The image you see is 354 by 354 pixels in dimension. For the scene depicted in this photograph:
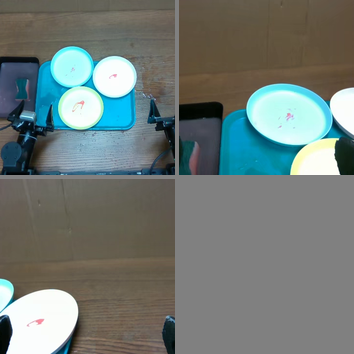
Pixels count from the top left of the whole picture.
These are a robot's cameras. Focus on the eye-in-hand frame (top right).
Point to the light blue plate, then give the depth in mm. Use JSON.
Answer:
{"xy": [289, 114], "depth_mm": 362}

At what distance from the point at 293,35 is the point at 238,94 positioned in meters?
0.317

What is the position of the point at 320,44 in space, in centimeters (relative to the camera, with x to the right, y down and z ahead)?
(21.4, -17.2, 64.1)

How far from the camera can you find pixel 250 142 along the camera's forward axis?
1.005 feet

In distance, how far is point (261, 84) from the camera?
0.521 metres

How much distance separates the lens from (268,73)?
0.596 meters

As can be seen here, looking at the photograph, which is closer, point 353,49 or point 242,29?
point 242,29

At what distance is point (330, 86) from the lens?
51.8 cm

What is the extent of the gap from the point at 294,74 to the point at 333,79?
13.7cm

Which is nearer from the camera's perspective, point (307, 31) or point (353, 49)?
point (307, 31)

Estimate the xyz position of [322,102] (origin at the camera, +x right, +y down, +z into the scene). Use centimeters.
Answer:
(13.0, 3.5, 37.7)

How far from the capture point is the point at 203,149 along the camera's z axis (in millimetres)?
285

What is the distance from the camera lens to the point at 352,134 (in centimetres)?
30.4

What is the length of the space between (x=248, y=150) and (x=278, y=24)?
1.490ft

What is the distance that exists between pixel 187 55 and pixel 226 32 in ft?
0.536

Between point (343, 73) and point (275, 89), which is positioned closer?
point (275, 89)

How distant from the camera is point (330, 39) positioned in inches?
25.22

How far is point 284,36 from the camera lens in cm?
59.8

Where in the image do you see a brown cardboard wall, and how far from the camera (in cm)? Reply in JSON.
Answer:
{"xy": [200, 33], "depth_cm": 53.1}

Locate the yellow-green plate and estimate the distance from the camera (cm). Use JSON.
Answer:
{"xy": [316, 158], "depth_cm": 26.9}
